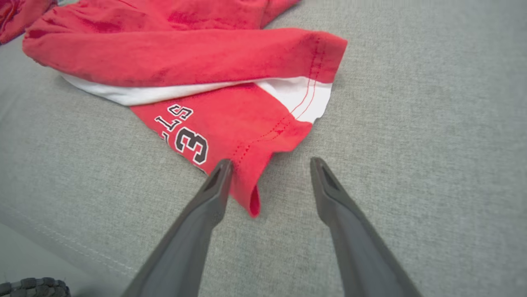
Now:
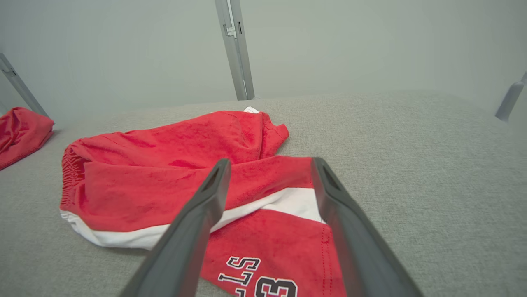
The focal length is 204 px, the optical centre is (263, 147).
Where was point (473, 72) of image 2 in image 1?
out of view
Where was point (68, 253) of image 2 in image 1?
[58, 108]
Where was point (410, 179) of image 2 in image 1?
[471, 61]
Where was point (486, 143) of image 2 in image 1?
out of view
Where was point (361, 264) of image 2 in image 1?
on the gripper
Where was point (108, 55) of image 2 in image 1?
out of view
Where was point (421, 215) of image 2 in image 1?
[472, 103]
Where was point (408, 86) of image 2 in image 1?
out of view
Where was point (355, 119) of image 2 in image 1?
out of view
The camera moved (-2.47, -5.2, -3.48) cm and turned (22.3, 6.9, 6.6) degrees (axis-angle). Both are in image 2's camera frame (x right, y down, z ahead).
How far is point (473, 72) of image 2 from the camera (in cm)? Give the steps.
In image 1: out of view, so can't triangulate
Depth by eye ≈ 65.4 cm
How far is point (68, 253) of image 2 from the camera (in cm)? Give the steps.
In image 1: (58, 108)
Lens distortion: too large to triangulate
Depth by eye ≈ 20.2 cm
